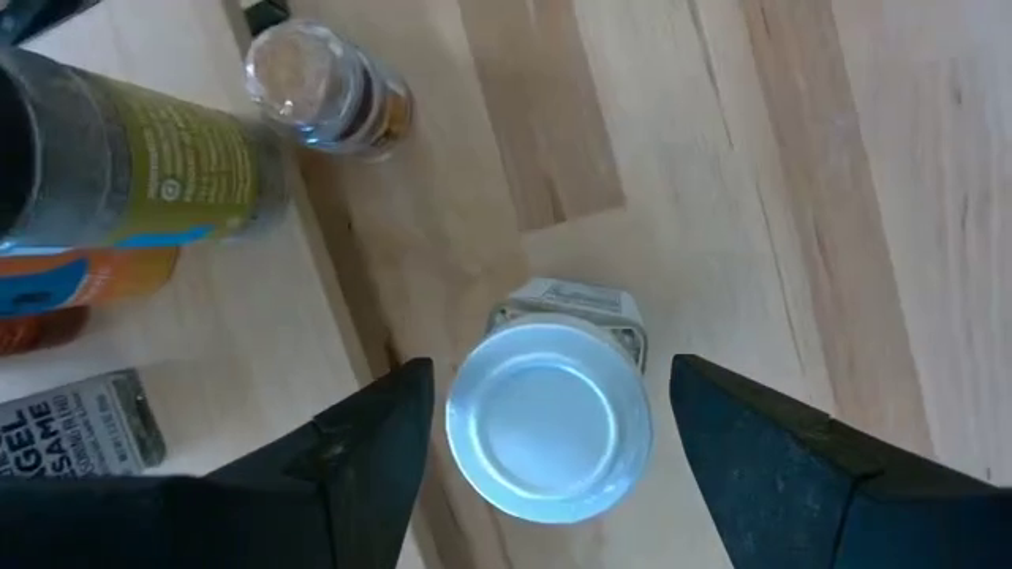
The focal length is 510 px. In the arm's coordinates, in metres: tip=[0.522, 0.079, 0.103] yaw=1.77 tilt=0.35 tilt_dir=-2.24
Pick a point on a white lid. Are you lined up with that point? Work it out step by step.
White lid: at (547, 419)
Spot straight below the gripper: (557, 377)
Gap right in the picture ≈ -0.002 m
Gap up in the picture ≈ -0.008 m
Picture right, in the arm's axes = (cos(yaw), sin(yaw)) = (cos(1.77), sin(1.77)) = (-0.198, 0.980)
Picture up, in the arm's axes = (-sin(yaw), cos(yaw)) = (-0.980, -0.198)
Move = gap right × picture right + gap up × picture up = -0.002 × (-0.198, 0.980) + (-0.008) × (-0.980, -0.198) = (0.008, 0.000) m
Target = tip + move = (0.522, 0.079) + (0.008, 0.000) = (0.530, 0.079) m
Distance to move = √(0.008² + 0.000²) = 0.008 m
Lined up (within 0.02 m)? 0.008 < 0.02, so yes
